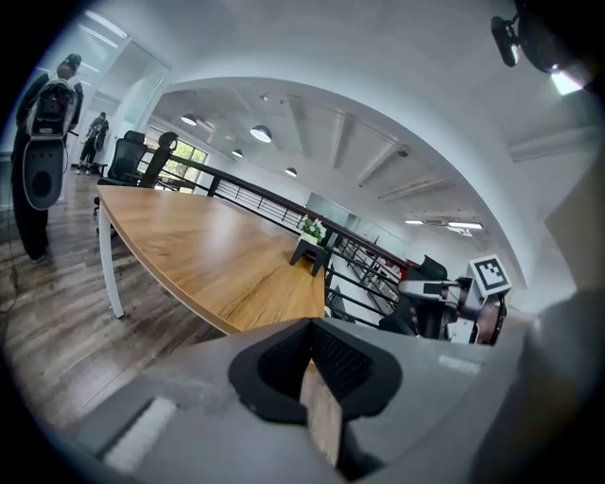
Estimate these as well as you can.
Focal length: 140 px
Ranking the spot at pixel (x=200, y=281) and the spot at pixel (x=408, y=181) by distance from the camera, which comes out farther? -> spot at pixel (x=408, y=181)
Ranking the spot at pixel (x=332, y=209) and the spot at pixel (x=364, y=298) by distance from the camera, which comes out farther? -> spot at pixel (x=332, y=209)
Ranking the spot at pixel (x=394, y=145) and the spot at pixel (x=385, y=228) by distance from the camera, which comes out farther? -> spot at pixel (x=385, y=228)
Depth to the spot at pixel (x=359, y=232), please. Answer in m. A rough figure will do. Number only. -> 6.0
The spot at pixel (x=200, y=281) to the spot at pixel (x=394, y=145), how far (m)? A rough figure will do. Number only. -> 3.9
